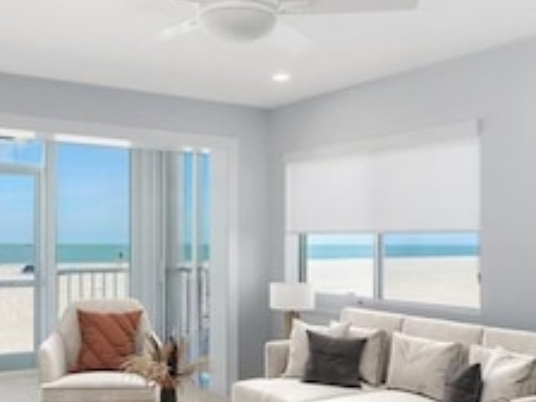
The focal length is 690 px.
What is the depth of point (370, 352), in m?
4.297
